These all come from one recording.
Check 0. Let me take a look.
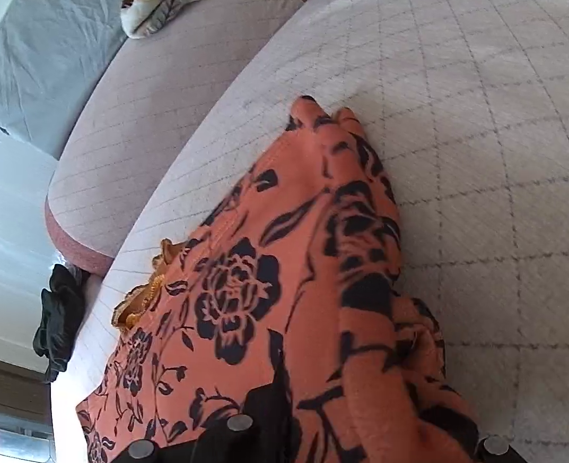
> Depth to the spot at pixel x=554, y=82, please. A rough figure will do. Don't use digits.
twelve centimetres
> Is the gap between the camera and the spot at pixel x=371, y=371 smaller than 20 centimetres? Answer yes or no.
yes
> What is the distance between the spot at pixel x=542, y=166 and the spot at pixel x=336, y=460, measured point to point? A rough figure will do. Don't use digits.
fifteen centimetres
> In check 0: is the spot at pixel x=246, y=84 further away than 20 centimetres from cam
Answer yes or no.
yes
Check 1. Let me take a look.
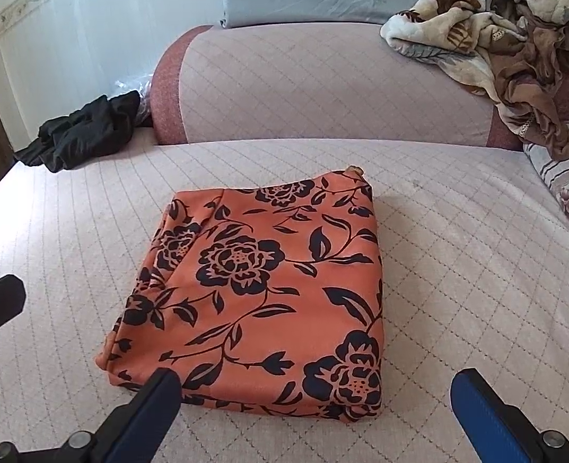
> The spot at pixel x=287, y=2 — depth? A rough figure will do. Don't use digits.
fifty-nine centimetres
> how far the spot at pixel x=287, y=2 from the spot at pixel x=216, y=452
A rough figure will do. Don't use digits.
seventy-eight centimetres
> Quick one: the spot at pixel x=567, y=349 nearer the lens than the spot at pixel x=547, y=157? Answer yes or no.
yes
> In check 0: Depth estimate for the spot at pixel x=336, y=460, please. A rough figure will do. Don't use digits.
six centimetres
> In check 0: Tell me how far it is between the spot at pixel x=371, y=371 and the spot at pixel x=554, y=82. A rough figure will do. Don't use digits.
eighteen centimetres
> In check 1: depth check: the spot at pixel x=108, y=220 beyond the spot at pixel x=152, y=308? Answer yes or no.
yes
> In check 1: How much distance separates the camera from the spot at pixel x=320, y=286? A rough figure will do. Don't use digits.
twenty-seven centimetres
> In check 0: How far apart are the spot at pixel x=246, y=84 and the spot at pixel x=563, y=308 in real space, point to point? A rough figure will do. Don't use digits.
forty-four centimetres
